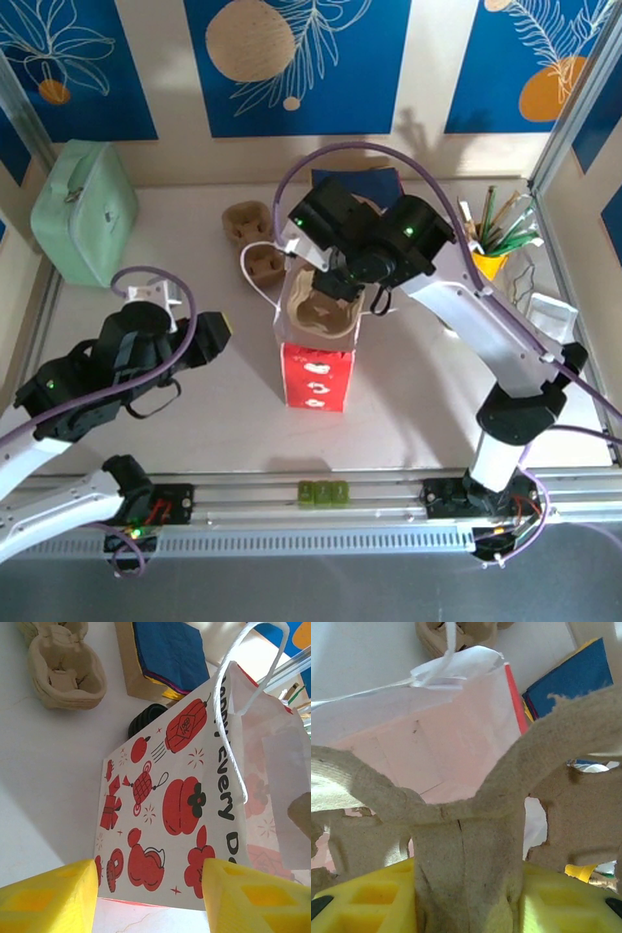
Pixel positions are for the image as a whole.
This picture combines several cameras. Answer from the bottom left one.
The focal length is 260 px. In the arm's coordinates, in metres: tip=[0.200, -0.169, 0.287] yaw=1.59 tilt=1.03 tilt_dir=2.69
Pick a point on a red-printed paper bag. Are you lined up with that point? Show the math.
Red-printed paper bag: pixel (177, 810)
Where the gripper would land if lowered straight down: (10, 886)
Offset right in the image ~ 0.098 m
Offset up in the image ~ 0.062 m
Image right, in the arm's axes = (cos(yaw), sin(yaw)) = (cos(1.59), sin(1.59)) = (-0.019, 1.000)
Image up, in the arm's axes = (-sin(yaw), cos(yaw)) = (-1.000, -0.019)
Move = offset right * image right + offset up * image up = 0.098 * (-0.019, 1.000) + 0.062 * (-1.000, -0.019) = (-0.064, 0.097) m
Target = tip + move = (0.200, -0.169) + (-0.064, 0.097) = (0.136, -0.072) m
Distance to move = sqrt((-0.064)**2 + 0.097**2) = 0.116 m
Lined up (within 0.02 m)? 0.116 >= 0.02, so no
